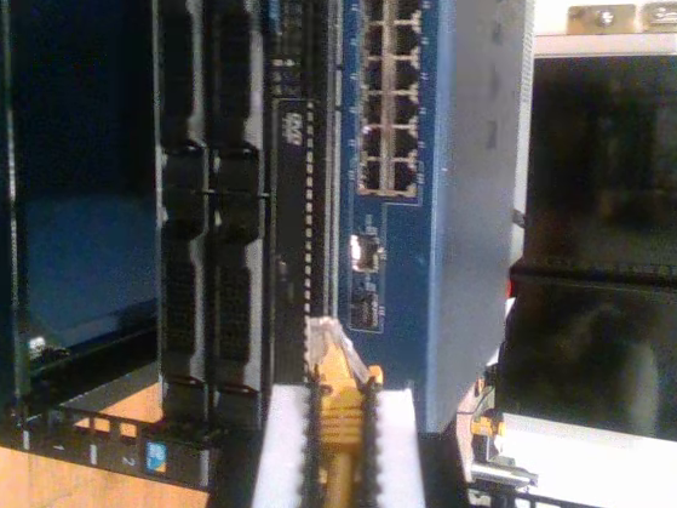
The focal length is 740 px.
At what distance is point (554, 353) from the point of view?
2.725 metres

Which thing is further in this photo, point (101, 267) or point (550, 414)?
point (550, 414)

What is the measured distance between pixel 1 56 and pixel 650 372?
2.605 m

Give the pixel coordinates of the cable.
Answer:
[337, 409]

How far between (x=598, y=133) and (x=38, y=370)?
2030 millimetres

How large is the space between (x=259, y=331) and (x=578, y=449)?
107.33 inches

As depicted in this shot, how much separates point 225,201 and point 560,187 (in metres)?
2.052

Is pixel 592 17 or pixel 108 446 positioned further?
pixel 592 17

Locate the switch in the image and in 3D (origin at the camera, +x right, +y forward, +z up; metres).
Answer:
(395, 138), at (0.025, 0.317, 0.050)

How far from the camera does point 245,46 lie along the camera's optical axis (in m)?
0.323

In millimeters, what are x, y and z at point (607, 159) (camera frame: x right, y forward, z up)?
(798, 2187, 281)

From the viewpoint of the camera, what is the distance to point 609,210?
2207mm

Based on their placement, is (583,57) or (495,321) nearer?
(495,321)

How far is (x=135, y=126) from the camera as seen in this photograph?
0.501 metres

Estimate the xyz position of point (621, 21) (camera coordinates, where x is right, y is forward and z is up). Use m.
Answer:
(0.814, 2.114, 0.668)

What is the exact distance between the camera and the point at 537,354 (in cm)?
275.2

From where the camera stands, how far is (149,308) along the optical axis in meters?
0.544

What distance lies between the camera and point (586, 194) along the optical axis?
2.223m

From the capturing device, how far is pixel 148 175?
0.525 m
